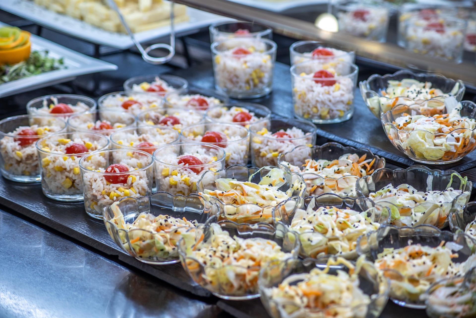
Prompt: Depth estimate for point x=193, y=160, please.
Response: roughly 89.2 cm

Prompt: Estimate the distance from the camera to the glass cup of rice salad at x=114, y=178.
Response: roughly 86.2 cm

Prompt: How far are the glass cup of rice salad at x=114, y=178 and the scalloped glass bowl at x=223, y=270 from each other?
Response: roughly 21.2 cm

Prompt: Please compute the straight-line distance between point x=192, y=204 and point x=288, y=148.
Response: roughly 16.7 cm

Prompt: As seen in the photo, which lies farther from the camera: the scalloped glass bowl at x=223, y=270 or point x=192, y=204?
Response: point x=192, y=204

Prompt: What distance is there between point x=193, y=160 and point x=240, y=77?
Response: roughly 26.7 cm

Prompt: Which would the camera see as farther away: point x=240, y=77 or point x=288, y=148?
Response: point x=240, y=77

